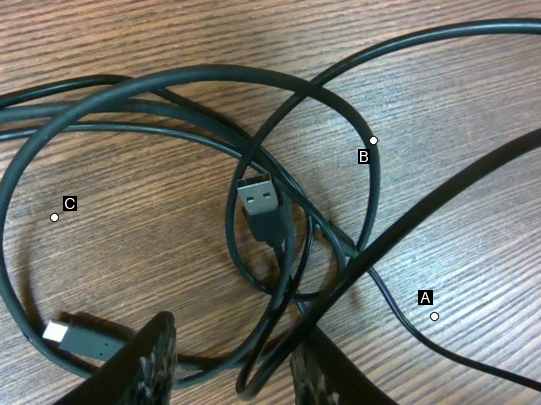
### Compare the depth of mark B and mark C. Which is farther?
Mark B.

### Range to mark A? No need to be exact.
About 21 cm.

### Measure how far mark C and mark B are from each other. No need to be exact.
About 14 cm.

